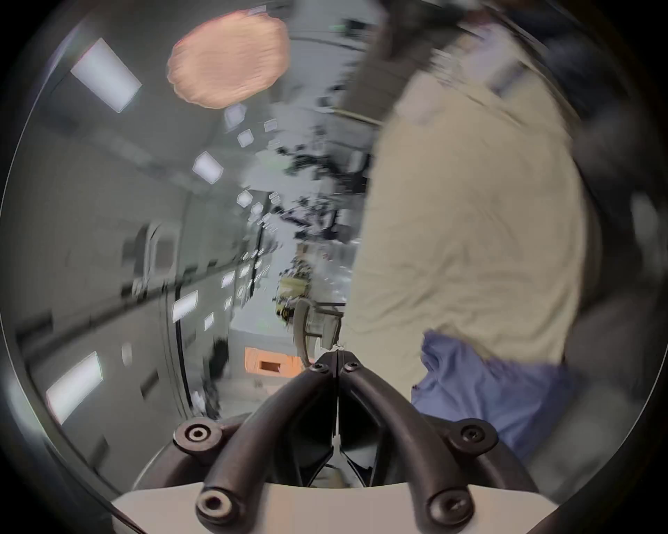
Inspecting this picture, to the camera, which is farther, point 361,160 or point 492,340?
point 361,160

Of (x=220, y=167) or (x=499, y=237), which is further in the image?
(x=220, y=167)

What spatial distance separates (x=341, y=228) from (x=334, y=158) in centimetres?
165.2

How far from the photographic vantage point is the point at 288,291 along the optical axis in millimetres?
7760

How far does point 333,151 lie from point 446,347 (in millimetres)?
4297

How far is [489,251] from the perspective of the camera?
0.330m

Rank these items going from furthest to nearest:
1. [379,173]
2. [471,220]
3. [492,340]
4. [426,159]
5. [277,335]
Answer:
[277,335]
[379,173]
[426,159]
[471,220]
[492,340]

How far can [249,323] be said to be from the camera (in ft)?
23.408

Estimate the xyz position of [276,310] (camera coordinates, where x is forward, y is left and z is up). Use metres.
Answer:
(7.490, 2.310, -1.704)

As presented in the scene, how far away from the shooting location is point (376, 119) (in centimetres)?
115.5

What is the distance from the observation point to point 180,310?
3.651 metres

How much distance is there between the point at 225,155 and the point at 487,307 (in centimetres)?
788.4

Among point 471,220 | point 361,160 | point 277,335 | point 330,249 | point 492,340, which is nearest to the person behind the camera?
point 492,340

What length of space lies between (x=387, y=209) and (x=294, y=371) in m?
7.718

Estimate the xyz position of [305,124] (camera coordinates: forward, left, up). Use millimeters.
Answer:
(2773, 483, 2437)

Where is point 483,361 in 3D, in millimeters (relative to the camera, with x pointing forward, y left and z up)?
(284, -291, -184)

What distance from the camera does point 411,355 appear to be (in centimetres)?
52.3

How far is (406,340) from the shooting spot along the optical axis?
0.569 meters

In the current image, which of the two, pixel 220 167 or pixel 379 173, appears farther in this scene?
pixel 220 167

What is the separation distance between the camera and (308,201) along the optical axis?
4302 millimetres

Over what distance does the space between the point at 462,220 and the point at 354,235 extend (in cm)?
290.1

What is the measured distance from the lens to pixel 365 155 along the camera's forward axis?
8.648 ft

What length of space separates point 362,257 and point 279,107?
9.300 feet
